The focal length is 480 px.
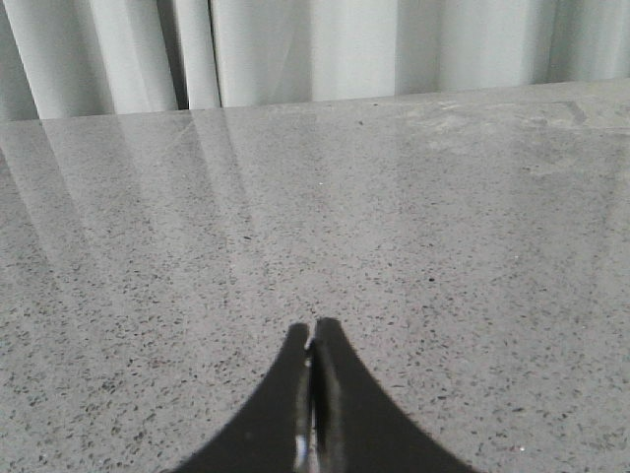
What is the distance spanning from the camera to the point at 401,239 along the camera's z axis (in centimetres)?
30.7

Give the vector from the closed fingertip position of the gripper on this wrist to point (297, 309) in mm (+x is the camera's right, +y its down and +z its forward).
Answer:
(-10, 12, 137)

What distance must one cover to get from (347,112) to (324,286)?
0.353 metres

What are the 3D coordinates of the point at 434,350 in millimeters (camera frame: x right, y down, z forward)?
(55, 56, 220)

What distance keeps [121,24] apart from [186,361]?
51.9cm

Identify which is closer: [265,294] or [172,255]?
[265,294]

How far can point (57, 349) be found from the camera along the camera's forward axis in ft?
0.793

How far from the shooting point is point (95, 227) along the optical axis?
1.184 feet

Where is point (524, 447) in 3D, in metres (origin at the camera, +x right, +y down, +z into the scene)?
(0.075, 0.079, 0.173)

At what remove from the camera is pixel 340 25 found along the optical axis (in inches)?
23.58

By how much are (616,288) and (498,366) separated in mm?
89

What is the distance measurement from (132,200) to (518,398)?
320mm

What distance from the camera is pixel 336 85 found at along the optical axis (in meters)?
0.638

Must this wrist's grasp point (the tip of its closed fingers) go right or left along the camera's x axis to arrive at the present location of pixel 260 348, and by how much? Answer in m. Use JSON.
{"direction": "left", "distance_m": 0.027}

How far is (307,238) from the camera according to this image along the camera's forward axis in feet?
1.044

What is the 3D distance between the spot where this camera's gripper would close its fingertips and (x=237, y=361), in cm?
11.7

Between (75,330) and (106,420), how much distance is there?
0.233 ft

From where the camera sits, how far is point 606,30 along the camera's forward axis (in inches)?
23.34

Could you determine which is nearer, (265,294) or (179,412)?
(179,412)

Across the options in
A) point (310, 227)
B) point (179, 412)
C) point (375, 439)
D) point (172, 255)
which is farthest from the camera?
point (310, 227)

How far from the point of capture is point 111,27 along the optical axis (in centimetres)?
60.9

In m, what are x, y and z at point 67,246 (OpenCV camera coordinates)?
(-0.168, 0.015, 0.336)

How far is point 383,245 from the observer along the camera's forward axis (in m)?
0.303

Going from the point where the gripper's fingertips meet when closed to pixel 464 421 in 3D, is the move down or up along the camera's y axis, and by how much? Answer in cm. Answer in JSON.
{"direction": "down", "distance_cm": 4.2}

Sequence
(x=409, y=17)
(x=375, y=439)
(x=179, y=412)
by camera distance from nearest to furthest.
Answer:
(x=375, y=439) < (x=179, y=412) < (x=409, y=17)

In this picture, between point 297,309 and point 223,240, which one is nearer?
point 297,309

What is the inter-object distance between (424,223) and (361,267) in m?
0.067
